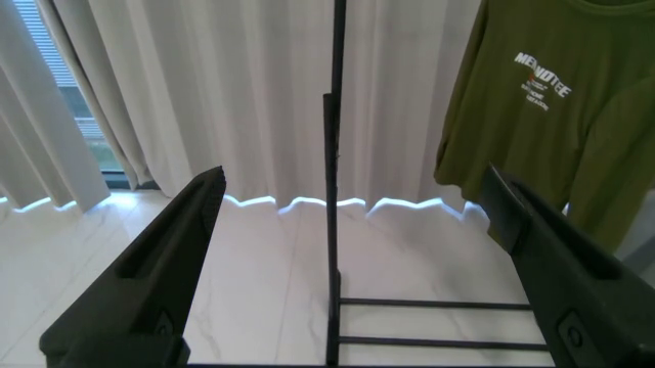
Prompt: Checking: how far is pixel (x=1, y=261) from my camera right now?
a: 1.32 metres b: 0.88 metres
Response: a

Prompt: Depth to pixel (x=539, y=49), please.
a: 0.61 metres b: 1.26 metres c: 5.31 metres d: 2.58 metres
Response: a

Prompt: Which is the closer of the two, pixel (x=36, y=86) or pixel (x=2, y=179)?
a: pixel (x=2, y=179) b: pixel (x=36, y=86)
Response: b

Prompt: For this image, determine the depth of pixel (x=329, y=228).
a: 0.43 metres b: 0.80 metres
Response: b

